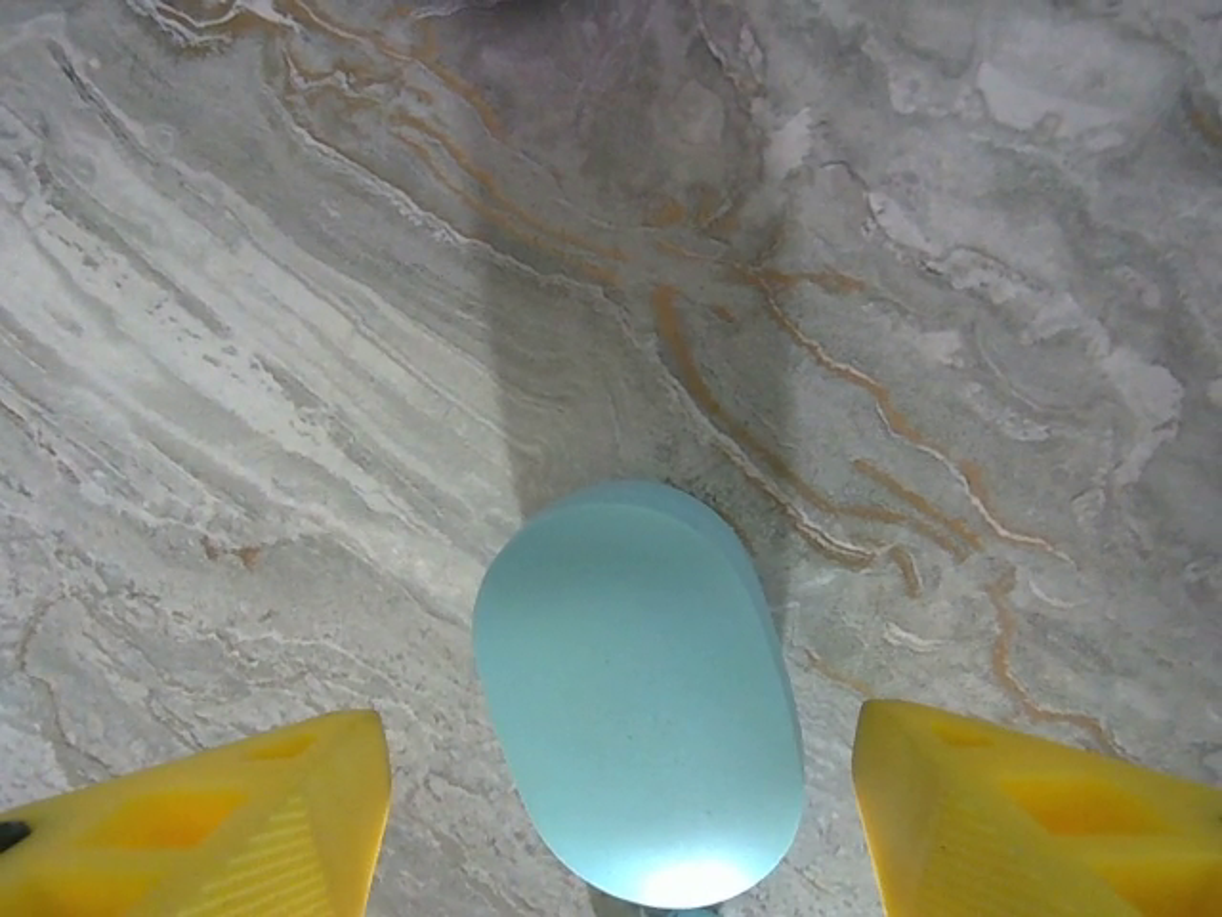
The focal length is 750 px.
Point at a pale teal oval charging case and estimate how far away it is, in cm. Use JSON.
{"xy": [631, 663], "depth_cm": 8.0}
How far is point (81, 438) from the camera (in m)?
0.136
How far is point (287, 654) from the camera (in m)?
0.136
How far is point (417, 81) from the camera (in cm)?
11.4
